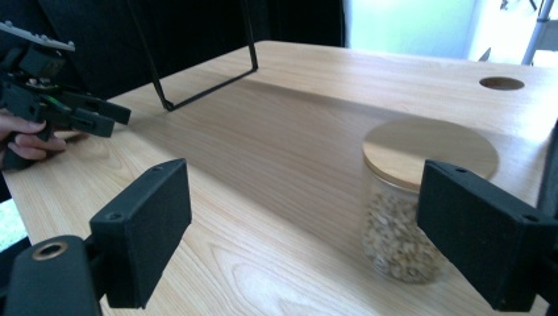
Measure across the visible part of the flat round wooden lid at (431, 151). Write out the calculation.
True size ~ 6.8 cm
Edge pixels: (368, 163), (487, 141)
Apparent size = sqrt((487 - 368)**2 + (163 - 141)**2) = 121 px
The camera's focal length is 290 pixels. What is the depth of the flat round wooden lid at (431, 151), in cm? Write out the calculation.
Distance = focal length * true size / apparent size = 290 * 6.8 / 121 = 16.3 cm
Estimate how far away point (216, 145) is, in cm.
34.8
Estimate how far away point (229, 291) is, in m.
0.192
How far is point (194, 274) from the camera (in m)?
0.206
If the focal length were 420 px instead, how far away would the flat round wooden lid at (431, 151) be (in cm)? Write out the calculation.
Distance = focal length * true size / apparent size = 420 * 6.8 / 121 = 23.6 cm
